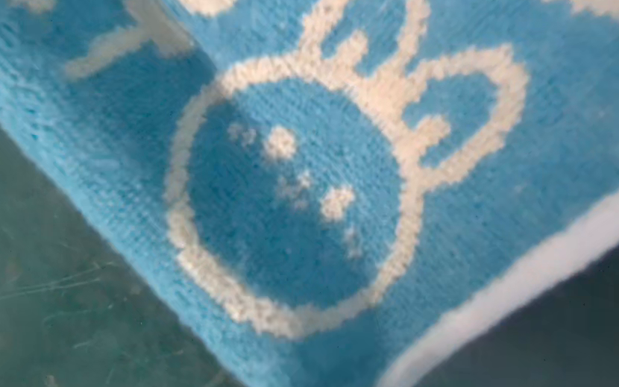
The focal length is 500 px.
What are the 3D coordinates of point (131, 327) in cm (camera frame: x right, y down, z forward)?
(-5.3, 3.6, 15.2)

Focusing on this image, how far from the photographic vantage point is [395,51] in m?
0.084

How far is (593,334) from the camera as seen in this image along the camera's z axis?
0.105 meters

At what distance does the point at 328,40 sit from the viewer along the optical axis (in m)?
0.087

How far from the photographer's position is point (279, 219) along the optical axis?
96 mm

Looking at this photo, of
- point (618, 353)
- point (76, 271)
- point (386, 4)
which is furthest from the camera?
point (76, 271)

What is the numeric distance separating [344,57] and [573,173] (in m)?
0.042

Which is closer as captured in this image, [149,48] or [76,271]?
[149,48]

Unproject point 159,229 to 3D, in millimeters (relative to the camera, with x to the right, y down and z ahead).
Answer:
(-28, 6, 95)

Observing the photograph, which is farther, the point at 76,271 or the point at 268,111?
the point at 76,271

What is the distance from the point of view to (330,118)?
0.091 metres

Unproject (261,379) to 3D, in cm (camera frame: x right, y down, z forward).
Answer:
(-0.9, 3.3, 10.0)

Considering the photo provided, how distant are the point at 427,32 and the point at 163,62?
48mm

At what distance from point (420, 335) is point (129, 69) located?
0.073 m

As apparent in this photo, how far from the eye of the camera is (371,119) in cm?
8.9

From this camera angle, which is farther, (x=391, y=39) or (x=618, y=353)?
(x=618, y=353)

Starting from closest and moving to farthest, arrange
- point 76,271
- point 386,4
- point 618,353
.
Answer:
1. point 386,4
2. point 618,353
3. point 76,271

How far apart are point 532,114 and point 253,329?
2.42 inches

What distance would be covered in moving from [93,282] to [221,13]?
94 mm

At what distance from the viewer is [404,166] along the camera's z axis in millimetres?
90

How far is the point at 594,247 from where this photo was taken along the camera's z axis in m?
0.090

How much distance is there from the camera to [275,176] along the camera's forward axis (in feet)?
0.314

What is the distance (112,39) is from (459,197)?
0.069 metres
